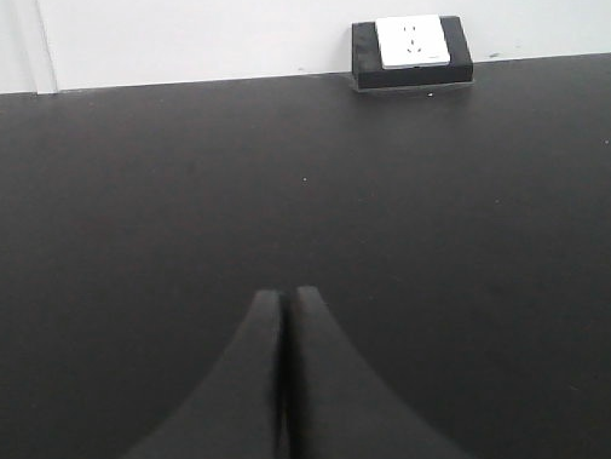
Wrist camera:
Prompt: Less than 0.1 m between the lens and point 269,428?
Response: yes

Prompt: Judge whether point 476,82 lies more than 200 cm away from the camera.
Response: no

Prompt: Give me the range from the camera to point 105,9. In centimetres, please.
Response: 78.0 cm

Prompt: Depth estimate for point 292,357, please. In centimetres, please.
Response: 9.9 cm

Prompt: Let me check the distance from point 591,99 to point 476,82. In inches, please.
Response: 5.5 in

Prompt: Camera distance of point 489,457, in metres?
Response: 0.283 m

